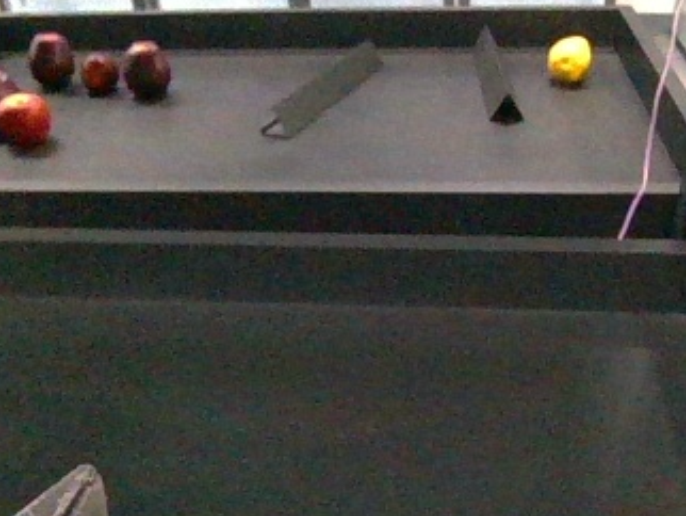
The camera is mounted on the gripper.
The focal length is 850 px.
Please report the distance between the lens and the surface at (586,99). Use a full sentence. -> The camera's distance to the surface at (586,99) comes out to 129.1 cm.
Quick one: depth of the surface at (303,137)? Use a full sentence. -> The camera is separated from the surface at (303,137) by 122.7 cm.
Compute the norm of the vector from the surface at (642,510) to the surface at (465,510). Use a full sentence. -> The vector from the surface at (642,510) to the surface at (465,510) has a length of 13.1 cm.
